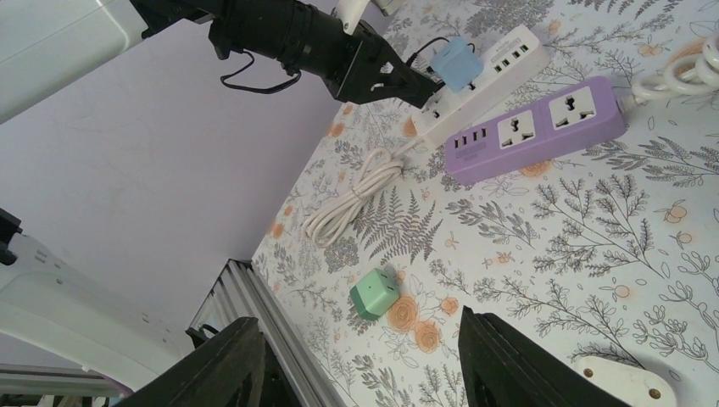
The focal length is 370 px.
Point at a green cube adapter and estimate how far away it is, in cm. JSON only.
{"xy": [376, 292], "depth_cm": 39.7}
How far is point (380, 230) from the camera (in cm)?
46.8
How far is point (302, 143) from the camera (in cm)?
70.3
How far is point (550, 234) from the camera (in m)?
0.319
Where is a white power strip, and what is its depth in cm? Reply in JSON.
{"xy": [515, 59], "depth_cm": 38.1}
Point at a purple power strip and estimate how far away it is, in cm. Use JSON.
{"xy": [567, 122], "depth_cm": 31.8}
